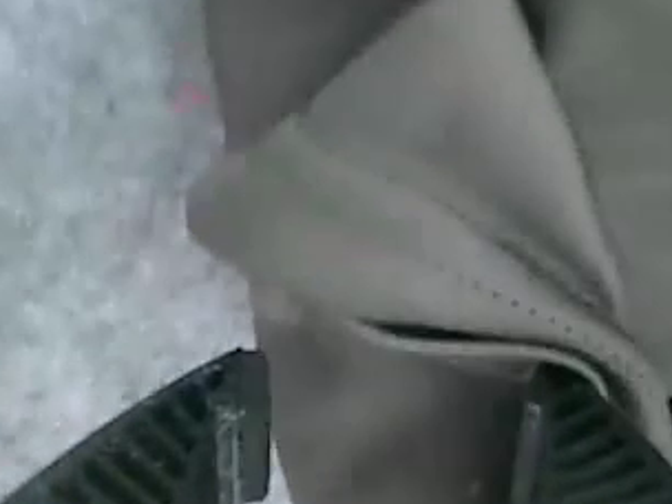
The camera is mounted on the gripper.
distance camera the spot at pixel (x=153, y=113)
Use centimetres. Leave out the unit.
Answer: 13.3
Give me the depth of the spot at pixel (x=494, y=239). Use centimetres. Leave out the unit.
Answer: 12.9
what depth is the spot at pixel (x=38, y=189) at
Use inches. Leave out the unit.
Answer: 5.5
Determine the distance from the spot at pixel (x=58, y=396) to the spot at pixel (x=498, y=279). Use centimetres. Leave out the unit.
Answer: 7.2
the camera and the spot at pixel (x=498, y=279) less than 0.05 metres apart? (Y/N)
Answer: N.
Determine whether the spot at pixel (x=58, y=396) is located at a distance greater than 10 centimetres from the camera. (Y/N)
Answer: Y.
